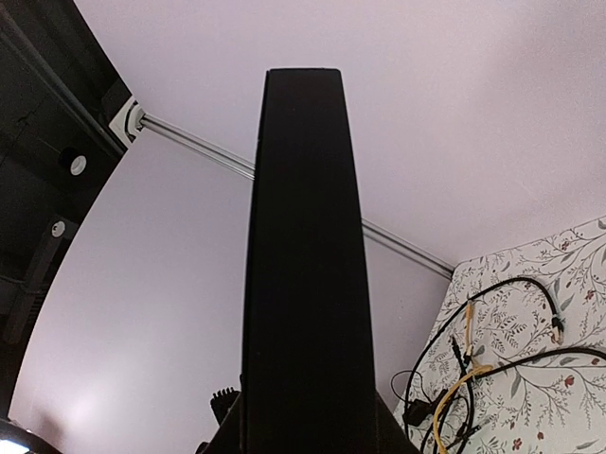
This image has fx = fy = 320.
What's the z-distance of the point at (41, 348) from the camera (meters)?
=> approx. 0.64 m
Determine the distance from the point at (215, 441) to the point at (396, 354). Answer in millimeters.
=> approx. 770 mm
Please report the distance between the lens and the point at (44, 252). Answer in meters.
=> approx. 2.09 m
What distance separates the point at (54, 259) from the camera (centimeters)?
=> approx. 216 cm
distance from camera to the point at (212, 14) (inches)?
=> approx. 14 in
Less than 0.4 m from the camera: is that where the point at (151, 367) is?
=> no
